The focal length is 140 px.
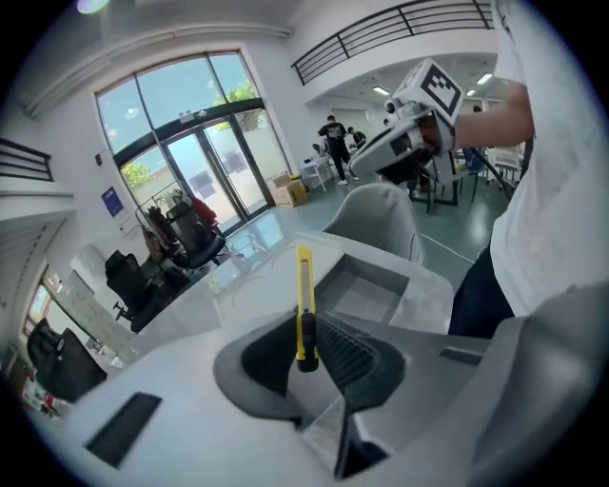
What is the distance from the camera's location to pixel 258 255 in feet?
1.24

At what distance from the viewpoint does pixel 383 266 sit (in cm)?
21.2

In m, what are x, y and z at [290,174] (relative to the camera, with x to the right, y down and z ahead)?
(-0.393, -1.952, 3.861)

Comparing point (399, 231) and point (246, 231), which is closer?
point (399, 231)

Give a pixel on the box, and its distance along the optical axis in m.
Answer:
(373,291), 0.236 m

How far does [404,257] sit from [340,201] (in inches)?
95.32

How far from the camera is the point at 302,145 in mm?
3476

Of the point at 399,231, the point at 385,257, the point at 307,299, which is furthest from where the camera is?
the point at 399,231

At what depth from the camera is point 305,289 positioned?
115mm

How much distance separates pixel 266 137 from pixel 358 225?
154.07 inches

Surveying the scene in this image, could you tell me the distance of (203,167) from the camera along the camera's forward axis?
242.1 cm

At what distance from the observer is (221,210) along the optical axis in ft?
9.43

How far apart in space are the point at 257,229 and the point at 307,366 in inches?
115.24

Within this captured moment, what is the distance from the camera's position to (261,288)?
25.1 cm

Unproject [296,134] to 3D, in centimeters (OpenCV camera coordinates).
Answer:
(-21.4, -289.0, 329.3)

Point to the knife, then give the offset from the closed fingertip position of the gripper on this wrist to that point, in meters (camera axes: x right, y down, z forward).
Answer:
(304, 302), offset (-0.008, -0.004, 0.001)

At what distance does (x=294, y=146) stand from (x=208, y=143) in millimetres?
2081

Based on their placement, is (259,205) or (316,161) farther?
(259,205)

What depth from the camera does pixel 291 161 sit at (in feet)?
11.61
